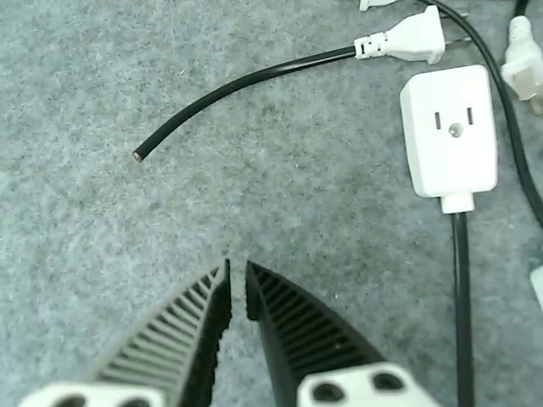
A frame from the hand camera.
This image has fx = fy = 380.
> Say the depth of the plug at (447,114). Measure in cm. Roughly is fine. Write numbers in words.
fifteen centimetres
> how big is the plug at (447,114) lengthwise
Measure in cm. Roughly is fine. Write numbers in words.
six centimetres
